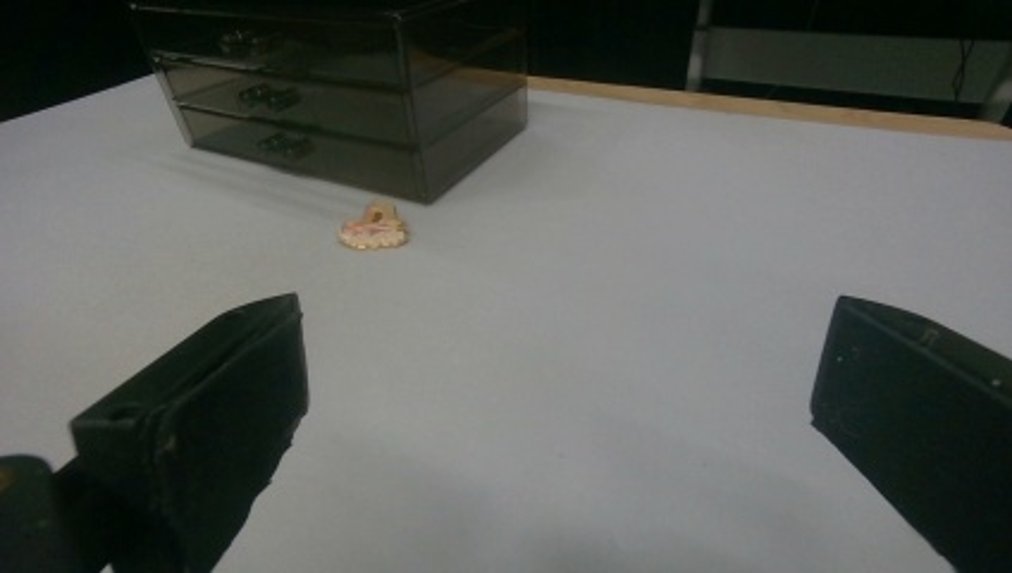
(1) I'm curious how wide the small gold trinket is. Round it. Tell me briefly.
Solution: Around 4 cm across.
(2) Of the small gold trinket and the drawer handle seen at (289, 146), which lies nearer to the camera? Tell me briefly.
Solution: Closer: the small gold trinket
